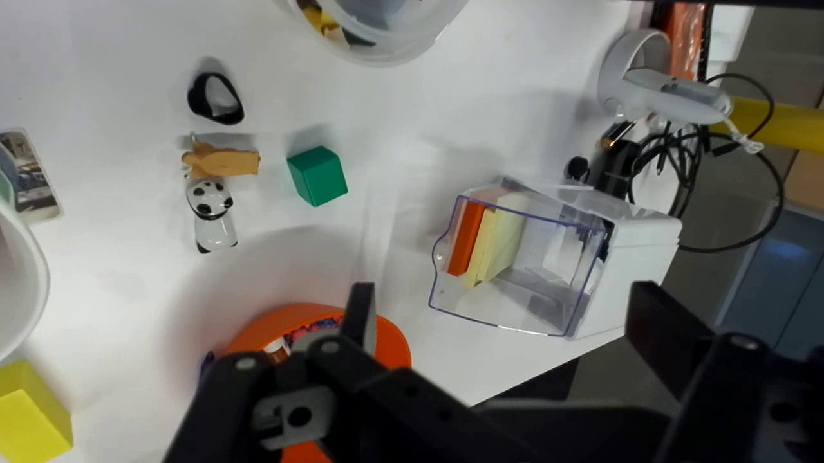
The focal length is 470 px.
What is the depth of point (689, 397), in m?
0.089
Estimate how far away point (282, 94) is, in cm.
32.2
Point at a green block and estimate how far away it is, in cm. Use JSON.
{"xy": [316, 169], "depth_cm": 33.1}
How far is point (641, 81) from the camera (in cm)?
46.3
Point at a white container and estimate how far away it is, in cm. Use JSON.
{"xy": [24, 271], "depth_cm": 19.9}
